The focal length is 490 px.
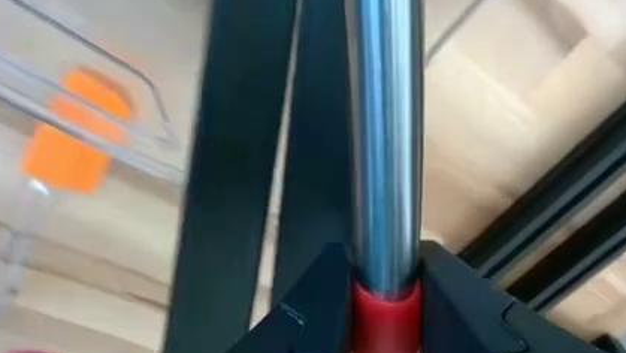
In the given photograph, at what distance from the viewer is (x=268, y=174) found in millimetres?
116

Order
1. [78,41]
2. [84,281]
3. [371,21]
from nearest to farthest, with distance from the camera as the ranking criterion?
[371,21]
[78,41]
[84,281]

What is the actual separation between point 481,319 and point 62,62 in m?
0.21

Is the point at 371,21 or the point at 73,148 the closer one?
the point at 371,21

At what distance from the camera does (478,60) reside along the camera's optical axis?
0.23m

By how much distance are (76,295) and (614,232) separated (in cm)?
31.8

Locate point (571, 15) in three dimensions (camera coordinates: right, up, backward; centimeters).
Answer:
(12.0, 7.4, -21.9)

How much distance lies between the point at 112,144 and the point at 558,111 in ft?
0.73

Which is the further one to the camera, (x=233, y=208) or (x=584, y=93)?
(x=584, y=93)

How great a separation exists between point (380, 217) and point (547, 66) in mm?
188

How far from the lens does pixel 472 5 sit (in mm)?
213

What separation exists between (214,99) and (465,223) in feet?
0.69

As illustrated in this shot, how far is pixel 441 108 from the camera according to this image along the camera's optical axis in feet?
0.79

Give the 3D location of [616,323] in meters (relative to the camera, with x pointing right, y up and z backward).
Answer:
(0.229, -0.111, -0.350)

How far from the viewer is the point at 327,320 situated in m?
0.07

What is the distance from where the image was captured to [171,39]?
0.21m

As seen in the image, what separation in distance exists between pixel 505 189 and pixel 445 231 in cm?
4.2

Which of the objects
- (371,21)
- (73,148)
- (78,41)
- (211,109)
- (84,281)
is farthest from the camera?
(84,281)

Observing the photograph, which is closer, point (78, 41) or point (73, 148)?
point (78, 41)

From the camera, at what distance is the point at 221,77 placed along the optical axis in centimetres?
11.3

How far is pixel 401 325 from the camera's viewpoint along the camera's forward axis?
0.296 feet

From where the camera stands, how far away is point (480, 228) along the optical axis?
0.29 metres

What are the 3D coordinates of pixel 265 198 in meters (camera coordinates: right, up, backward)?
(-0.011, -0.005, -0.117)
